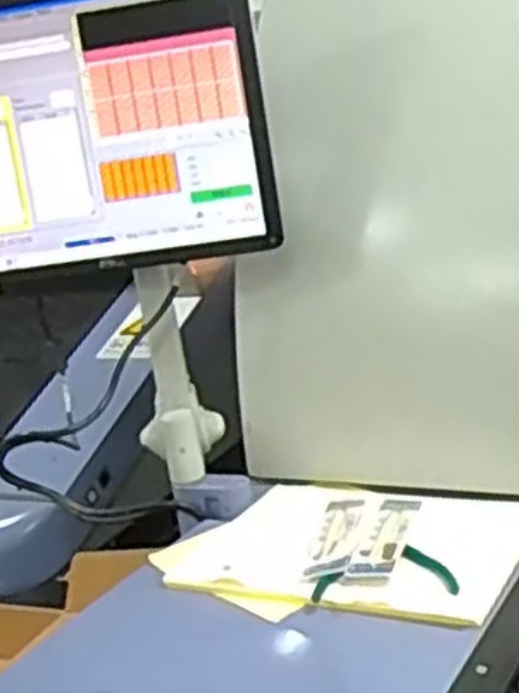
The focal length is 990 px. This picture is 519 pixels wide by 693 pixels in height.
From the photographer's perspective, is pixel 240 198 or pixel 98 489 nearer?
pixel 240 198

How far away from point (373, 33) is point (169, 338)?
1.499 ft

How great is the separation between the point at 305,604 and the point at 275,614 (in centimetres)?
2.8

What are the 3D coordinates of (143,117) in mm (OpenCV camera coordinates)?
(-126, -252, 1072)

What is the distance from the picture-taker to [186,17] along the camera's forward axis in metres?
1.048

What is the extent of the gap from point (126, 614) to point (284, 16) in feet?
2.467

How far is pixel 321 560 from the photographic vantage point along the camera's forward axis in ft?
3.072

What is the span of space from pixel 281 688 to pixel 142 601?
194 mm

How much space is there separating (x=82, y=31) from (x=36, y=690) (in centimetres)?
66.6

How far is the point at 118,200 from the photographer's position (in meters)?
1.096

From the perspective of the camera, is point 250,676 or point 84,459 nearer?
point 250,676

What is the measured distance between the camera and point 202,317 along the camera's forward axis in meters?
2.184

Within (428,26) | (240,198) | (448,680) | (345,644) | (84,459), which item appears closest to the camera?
(448,680)

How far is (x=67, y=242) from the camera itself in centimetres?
111.4

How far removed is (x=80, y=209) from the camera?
3.635 feet

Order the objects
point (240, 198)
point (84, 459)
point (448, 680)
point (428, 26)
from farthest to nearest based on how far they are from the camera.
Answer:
point (84, 459) > point (428, 26) > point (240, 198) > point (448, 680)

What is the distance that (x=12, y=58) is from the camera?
1078 millimetres

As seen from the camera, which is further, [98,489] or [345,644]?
[98,489]

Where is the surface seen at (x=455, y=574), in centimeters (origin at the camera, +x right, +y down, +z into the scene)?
(17.8, 20.4, 89.5)

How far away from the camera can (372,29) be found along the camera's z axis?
1215 millimetres

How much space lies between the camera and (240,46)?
3.377ft

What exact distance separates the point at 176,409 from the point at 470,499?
0.352 metres

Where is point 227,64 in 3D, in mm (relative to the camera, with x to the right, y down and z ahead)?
(-34, -301, 1039)
